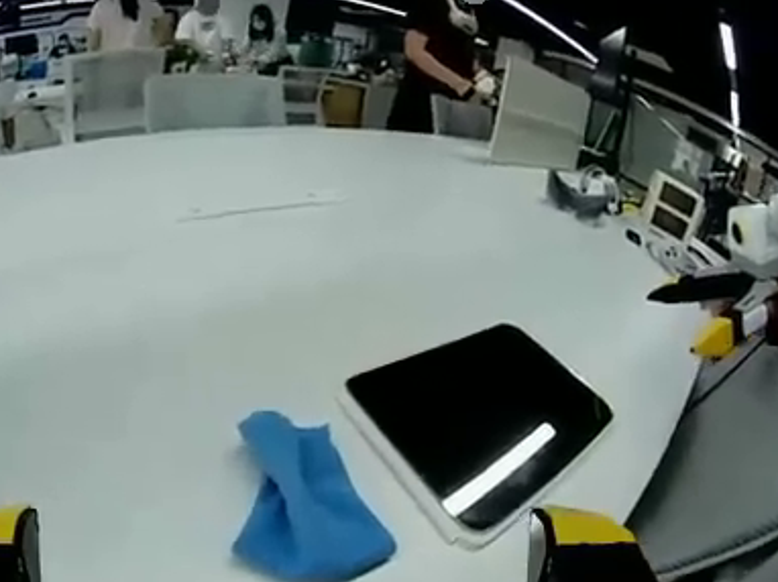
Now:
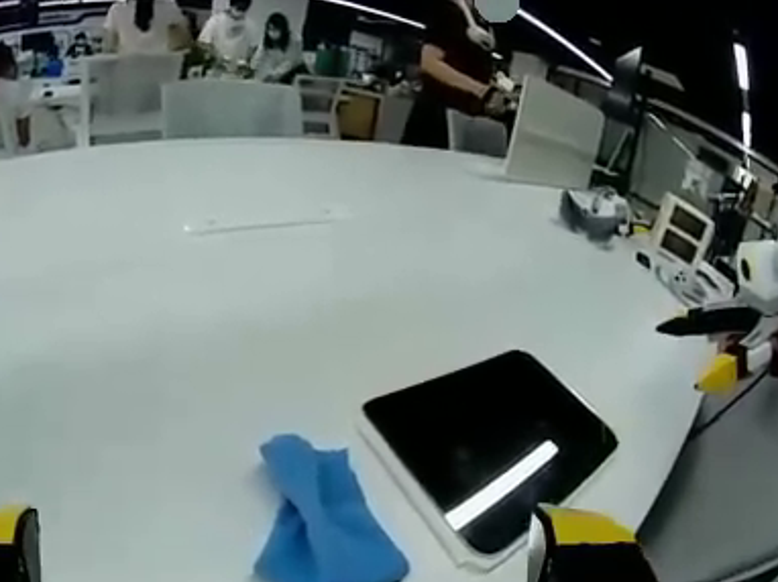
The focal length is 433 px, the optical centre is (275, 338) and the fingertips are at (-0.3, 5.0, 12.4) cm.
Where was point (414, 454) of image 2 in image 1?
[399, 430]
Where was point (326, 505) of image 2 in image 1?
[308, 482]
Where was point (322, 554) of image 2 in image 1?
[304, 531]
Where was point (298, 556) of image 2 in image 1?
[278, 534]
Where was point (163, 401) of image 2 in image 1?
[145, 386]
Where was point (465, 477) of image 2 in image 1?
[453, 452]
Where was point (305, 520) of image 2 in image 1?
[284, 496]
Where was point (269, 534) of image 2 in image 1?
[250, 512]
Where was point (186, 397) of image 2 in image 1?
[167, 380]
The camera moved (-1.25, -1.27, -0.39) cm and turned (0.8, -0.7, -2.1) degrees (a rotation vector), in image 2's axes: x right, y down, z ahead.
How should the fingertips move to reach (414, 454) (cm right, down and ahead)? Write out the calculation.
Match in image 1: (399, 430)
Lens distortion: too large to triangulate
Depth by eye ~ 31.6 cm
Right of the camera ~ 10.8 cm
Down from the camera ~ 9.0 cm
From the fingertips = (right, down, depth) - fingertips = (10.8, 9.0, 31.6) - (-0.3, 5.0, 12.4) = (11.1, 4.0, 19.2) cm
Between the fingers? no
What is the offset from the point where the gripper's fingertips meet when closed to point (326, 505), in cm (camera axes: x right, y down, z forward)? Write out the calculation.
Match in image 1: (308, 482)
Lens distortion: too large to triangulate
Depth by eye ~ 25.8 cm
Right of the camera ~ 3.2 cm
Down from the camera ~ 10.6 cm
From the fingertips = (right, down, depth) - fingertips = (3.2, 10.6, 25.8) - (-0.3, 5.0, 12.4) = (3.5, 5.6, 13.4) cm
Between the fingers? no
